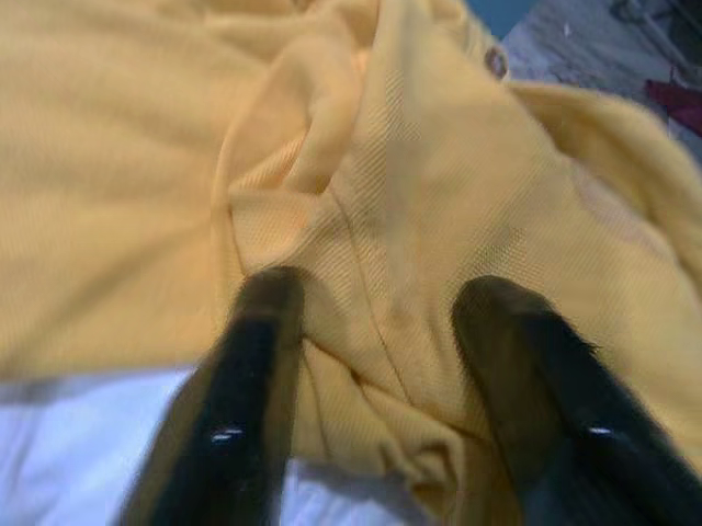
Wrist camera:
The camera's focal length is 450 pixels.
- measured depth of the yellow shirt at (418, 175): 11.6 centimetres
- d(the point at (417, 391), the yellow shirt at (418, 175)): 5.5 centimetres
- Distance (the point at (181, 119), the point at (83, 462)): 8.7 centimetres
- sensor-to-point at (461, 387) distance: 9.4 centimetres
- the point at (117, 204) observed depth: 10.7 centimetres
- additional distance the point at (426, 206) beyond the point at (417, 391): 2.0 centimetres
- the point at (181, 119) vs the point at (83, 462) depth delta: 3.3 centimetres
